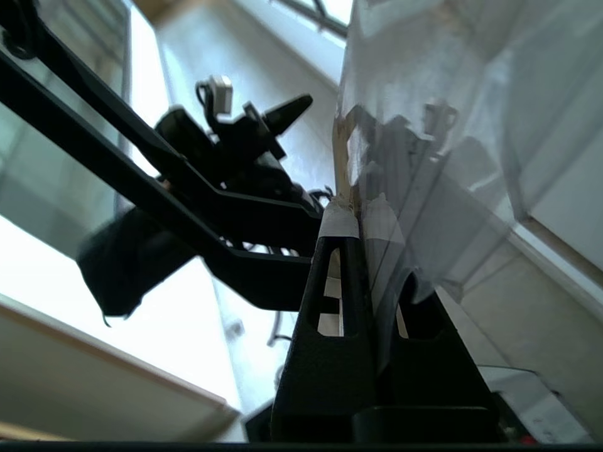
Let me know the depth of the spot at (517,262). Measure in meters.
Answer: ~1.42 metres
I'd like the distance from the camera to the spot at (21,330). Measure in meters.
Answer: ~1.34 metres
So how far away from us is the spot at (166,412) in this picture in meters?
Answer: ~1.65 metres
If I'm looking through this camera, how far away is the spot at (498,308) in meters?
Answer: ~1.37 metres
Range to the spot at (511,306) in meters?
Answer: ~1.35 metres
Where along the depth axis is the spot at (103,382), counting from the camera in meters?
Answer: ~1.51 metres
